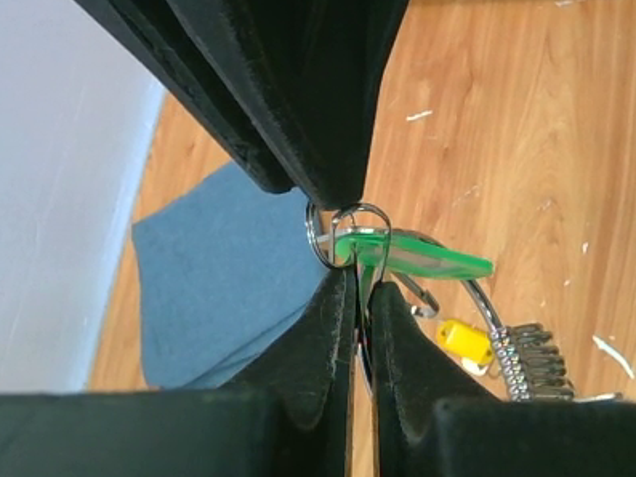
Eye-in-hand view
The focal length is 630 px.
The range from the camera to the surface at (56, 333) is 77.4 cm.
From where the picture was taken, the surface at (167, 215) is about 69.4 cm away.
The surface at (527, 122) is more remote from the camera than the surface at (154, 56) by 34.0 cm.
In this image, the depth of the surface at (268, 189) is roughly 13.9 cm.
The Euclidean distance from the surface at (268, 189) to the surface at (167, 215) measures 57.6 cm.
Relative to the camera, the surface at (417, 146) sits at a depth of 51.8 cm.
